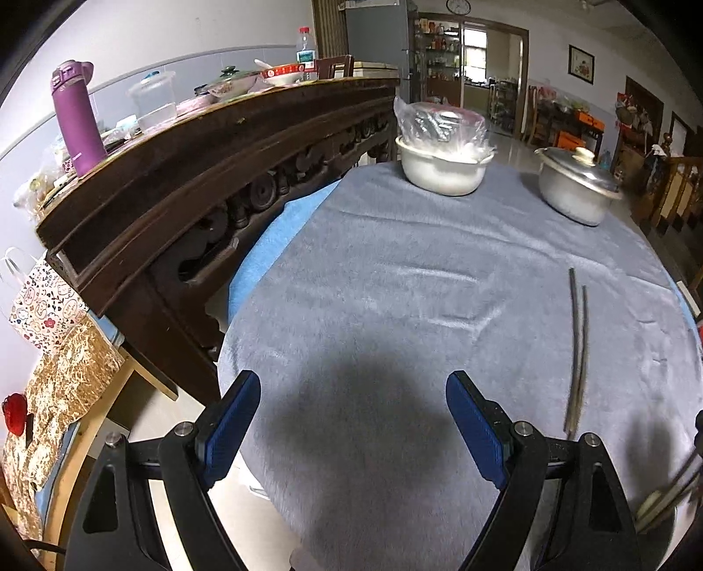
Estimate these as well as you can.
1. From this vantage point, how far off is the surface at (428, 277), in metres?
0.299 metres
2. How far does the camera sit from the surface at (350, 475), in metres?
0.171 metres
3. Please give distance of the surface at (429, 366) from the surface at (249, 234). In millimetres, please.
294 millimetres
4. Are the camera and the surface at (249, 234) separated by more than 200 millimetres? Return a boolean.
true
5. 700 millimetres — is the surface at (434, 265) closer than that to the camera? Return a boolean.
true
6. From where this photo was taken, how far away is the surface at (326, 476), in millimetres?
171 millimetres
